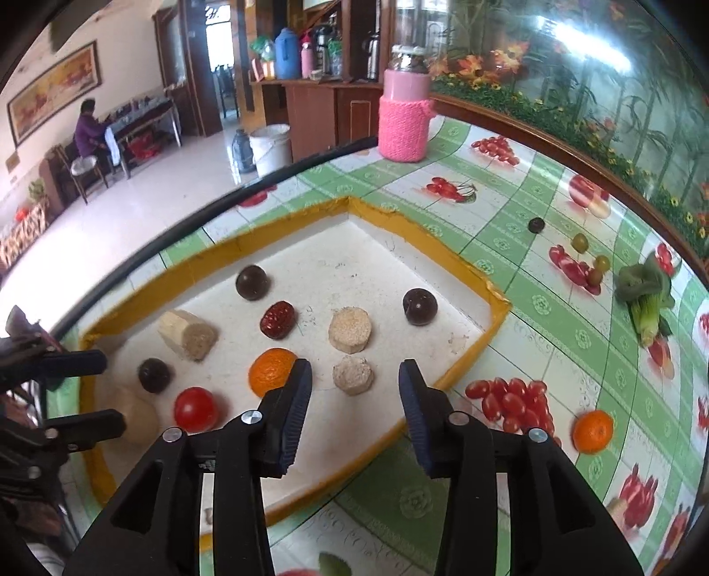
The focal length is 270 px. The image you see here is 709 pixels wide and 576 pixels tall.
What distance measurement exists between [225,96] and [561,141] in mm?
4456

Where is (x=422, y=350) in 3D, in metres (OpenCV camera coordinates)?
(0.051, 0.039, 0.188)

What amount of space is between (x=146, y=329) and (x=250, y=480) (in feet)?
0.70

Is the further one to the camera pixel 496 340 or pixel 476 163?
pixel 476 163

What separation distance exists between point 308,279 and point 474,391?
0.521 feet

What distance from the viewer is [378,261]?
24.2cm

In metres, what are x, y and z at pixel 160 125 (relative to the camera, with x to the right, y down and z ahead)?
(-2.769, -2.468, 2.615)

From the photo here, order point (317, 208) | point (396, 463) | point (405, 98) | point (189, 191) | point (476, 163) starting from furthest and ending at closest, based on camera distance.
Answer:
point (189, 191)
point (476, 163)
point (405, 98)
point (317, 208)
point (396, 463)

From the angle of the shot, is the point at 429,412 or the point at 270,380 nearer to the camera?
the point at 429,412

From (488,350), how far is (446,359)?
0.127ft

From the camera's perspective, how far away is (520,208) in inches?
12.49

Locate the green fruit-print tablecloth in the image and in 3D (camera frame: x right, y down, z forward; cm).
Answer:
(554, 319), at (19.0, 2.2, 20.4)

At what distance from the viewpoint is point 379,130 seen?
36.2cm

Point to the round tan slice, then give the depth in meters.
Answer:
[349,330], 0.182 meters

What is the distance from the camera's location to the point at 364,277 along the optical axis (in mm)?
230

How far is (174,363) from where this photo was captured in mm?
176

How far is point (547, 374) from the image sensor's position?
0.565 ft

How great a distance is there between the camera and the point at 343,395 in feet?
0.55

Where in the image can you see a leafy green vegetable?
[645,293]

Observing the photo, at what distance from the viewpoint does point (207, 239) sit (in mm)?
267
